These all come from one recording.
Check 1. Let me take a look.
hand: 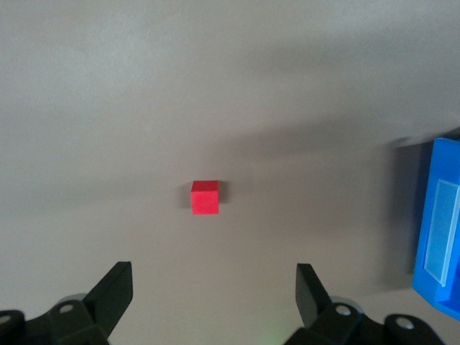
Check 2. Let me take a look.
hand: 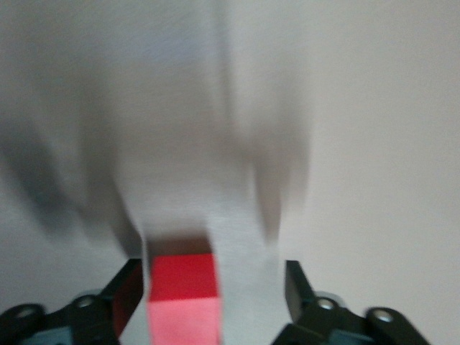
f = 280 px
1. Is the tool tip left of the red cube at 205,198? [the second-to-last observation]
no
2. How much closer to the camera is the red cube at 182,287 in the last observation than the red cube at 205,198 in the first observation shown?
8.4 inches
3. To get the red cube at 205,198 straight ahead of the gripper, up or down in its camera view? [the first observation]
up
